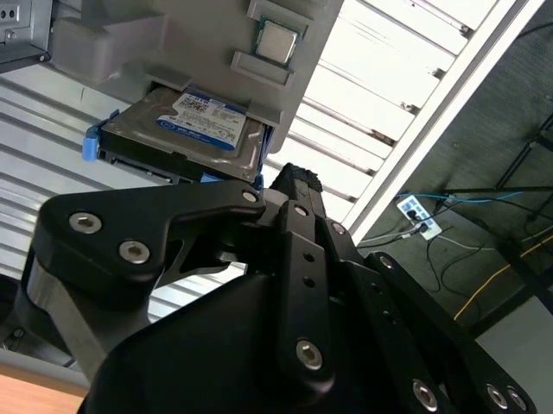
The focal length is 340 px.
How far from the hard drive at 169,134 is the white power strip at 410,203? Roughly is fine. 127 centimeters
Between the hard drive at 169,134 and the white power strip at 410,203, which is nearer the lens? the hard drive
